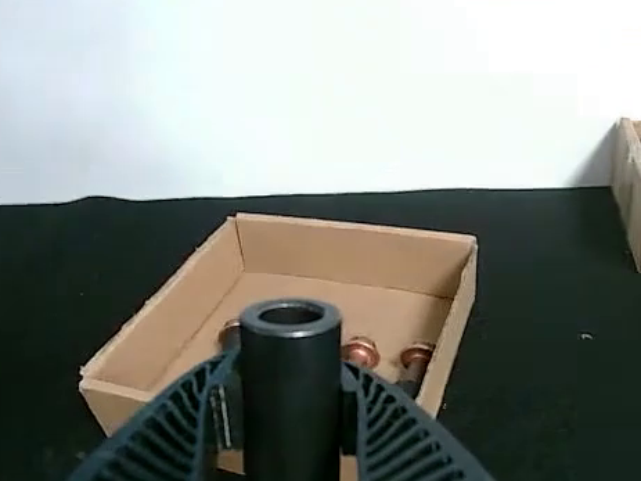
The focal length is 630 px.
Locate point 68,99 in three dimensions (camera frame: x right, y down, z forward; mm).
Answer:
(-194, -109, 487)

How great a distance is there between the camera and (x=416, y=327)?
0.34 metres

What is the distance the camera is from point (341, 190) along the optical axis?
48.6cm

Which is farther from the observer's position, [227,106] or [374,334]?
[227,106]

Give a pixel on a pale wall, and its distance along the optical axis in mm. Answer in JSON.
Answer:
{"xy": [285, 53], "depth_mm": 439}

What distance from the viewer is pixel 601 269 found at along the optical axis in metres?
0.38

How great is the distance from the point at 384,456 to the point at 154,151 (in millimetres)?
434

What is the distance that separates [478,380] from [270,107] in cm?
25.0

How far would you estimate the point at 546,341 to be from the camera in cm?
33.1

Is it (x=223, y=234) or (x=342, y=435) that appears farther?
(x=223, y=234)

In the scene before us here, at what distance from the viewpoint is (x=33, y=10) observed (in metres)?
0.46

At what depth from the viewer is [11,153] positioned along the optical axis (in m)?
0.52

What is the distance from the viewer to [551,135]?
43.6 cm

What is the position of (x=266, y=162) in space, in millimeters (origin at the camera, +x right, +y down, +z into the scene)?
(-42, -60, 485)

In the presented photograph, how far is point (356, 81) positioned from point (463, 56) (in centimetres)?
7.2

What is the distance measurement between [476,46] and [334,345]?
1.131 feet

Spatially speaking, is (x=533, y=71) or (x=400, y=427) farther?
(x=533, y=71)

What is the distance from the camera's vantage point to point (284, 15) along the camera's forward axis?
1.400 feet

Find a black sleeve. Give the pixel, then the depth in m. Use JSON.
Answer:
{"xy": [291, 405], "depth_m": 0.116}
